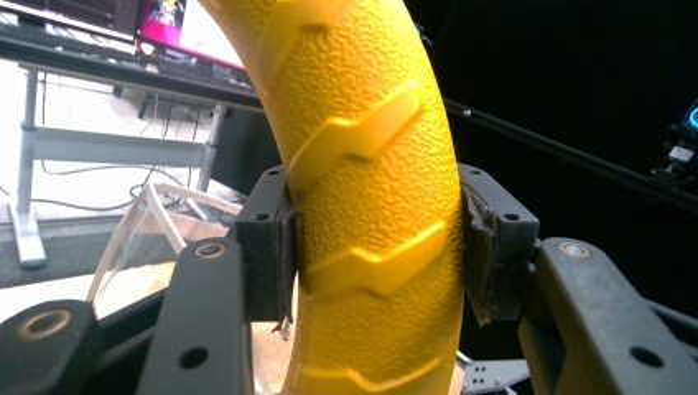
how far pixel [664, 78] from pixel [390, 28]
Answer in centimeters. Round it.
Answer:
123 cm.
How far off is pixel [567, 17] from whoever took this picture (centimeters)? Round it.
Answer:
106 cm.
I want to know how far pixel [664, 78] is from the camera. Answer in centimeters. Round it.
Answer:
94 cm.
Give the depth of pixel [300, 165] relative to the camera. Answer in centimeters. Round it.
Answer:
8 cm.
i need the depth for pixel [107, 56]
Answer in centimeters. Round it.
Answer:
134 cm.
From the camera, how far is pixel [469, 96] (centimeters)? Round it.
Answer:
126 cm.
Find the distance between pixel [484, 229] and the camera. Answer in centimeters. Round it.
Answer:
8 cm.
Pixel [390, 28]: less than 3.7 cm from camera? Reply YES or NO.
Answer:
NO.
